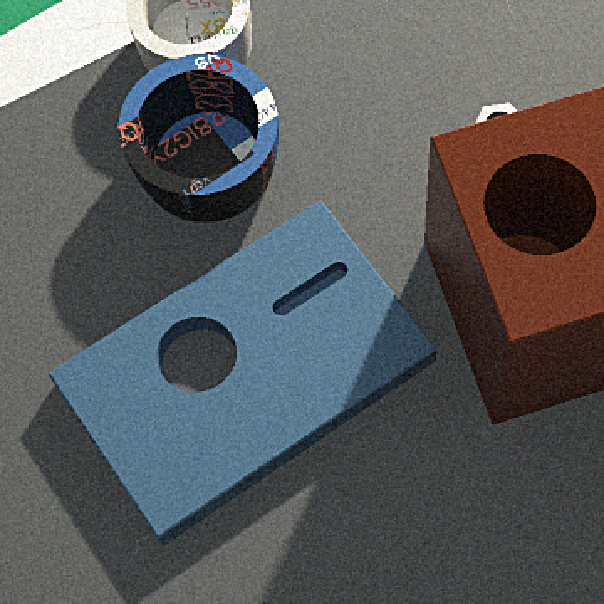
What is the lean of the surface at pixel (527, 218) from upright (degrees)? 0
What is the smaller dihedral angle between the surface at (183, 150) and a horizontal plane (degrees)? 0
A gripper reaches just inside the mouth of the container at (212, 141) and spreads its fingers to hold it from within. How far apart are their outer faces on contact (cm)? 3.2
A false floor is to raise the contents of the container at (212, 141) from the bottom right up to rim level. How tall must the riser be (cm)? 1.9
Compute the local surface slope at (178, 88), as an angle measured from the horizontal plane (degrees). 86
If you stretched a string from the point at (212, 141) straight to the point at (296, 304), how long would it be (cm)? 5.4
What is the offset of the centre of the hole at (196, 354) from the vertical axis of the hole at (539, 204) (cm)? 8.6
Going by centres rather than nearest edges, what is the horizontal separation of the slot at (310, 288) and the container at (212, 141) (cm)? 5.1
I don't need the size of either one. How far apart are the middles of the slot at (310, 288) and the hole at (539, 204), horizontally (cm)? 5.5
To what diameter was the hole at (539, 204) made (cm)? 2.6
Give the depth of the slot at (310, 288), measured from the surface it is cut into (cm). 0.6
